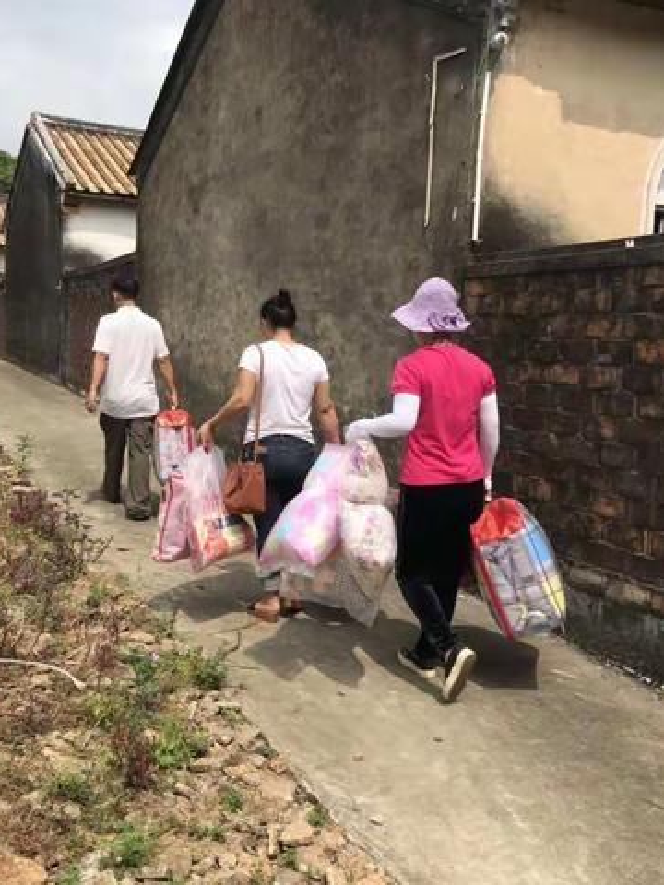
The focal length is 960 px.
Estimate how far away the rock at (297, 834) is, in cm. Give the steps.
Edges: (279, 833), (315, 833)
Physical size ≈ 11.4 cm
Apparent size = 315 - 279 = 36 px
Depth = focal length × physical size / apparent size = 960 × 11.4 / 36 = 304.0 cm
